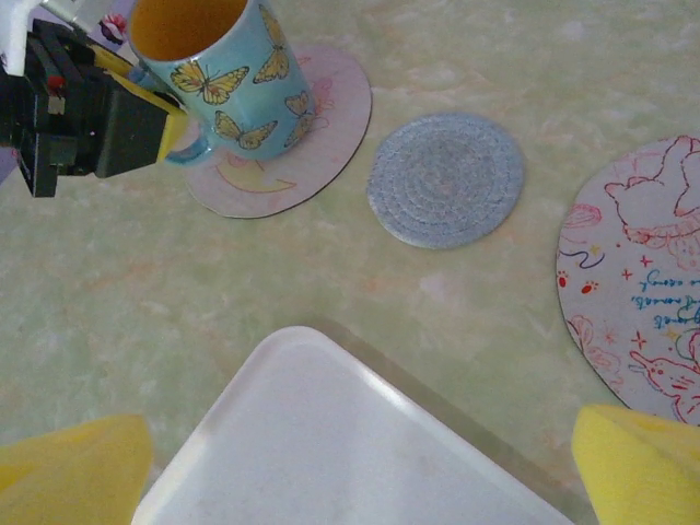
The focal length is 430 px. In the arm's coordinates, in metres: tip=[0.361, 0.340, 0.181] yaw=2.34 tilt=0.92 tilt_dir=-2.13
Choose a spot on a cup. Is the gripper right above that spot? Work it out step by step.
Cup: at (220, 54)
Where the gripper would land: (451, 451)
Error right in the picture ~ -0.097 m
Error up in the picture ~ 0.216 m
Picture right, in the arm's axes = (cos(yaw), sin(yaw)) = (cos(2.34), sin(2.34)) = (-0.696, 0.718)
Picture up, in the arm's axes = (-sin(yaw), cos(yaw)) = (-0.718, -0.696)
Move = error right * picture right + error up * picture up = -0.097 * (-0.696, 0.718) + 0.216 * (-0.718, -0.696) = (-0.088, -0.220) m
New position = tip + move = (0.361, 0.340) + (-0.088, -0.220) = (0.273, 0.120) m
Length of the move = sqrt((-0.088)**2 + (-0.220)**2) = 0.237 m
Lined up (within 0.02 m)? 0.237 >= 0.02, so no
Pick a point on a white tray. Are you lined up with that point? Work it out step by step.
White tray: at (310, 440)
Where the gripper would land: (451, 451)
Error right in the picture ~ -0.083 m
Error up in the picture ~ 0.009 m
Picture right, in the arm's axes = (cos(yaw), sin(yaw)) = (cos(2.34), sin(2.34)) = (-0.696, 0.718)
Picture up, in the arm's axes = (-sin(yaw), cos(yaw)) = (-0.718, -0.696)
Move = error right * picture right + error up * picture up = -0.083 * (-0.696, 0.718) + 0.009 * (-0.718, -0.696) = (0.051, -0.066) m
New position = tip + move = (0.361, 0.340) + (0.051, -0.066) = (0.412, 0.274) m
Length of the move = sqrt(0.051**2 + (-0.066)**2) = 0.083 m
Lined up (within 0.02 m)? 0.083 >= 0.02, so no
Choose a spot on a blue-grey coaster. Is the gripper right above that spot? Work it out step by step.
Blue-grey coaster: at (445, 181)
Where the gripper would land: (451, 451)
Error right in the picture ~ 0.016 m
Error up in the picture ~ 0.169 m
Picture right, in the arm's axes = (cos(yaw), sin(yaw)) = (cos(2.34), sin(2.34)) = (-0.696, 0.718)
Picture up, in the arm's axes = (-sin(yaw), cos(yaw)) = (-0.718, -0.696)
Move = error right * picture right + error up * picture up = 0.016 * (-0.696, 0.718) + 0.169 * (-0.718, -0.696) = (-0.132, -0.106) m
New position = tip + move = (0.361, 0.340) + (-0.132, -0.106) = (0.229, 0.234) m
Length of the move = sqrt((-0.132)**2 + (-0.106)**2) = 0.169 m
Lined up (within 0.02 m)? 0.169 >= 0.02, so no
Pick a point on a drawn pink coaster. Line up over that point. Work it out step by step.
Drawn pink coaster: at (628, 257)
Where the gripper would land: (451, 451)
Error right in the picture ~ 0.112 m
Error up in the picture ~ 0.098 m
Picture right, in the arm's axes = (cos(yaw), sin(yaw)) = (cos(2.34), sin(2.34)) = (-0.696, 0.718)
Picture up, in the arm's axes = (-sin(yaw), cos(yaw)) = (-0.718, -0.696)
Move = error right * picture right + error up * picture up = 0.112 * (-0.696, 0.718) + 0.098 * (-0.718, -0.696) = (-0.148, 0.012) m
New position = tip + move = (0.361, 0.340) + (-0.148, 0.012) = (0.213, 0.352) m
Length of the move = sqrt((-0.148)**2 + 0.012**2) = 0.148 m
Lined up to begin with (within 0.02 m)? 0.148 >= 0.02, so no
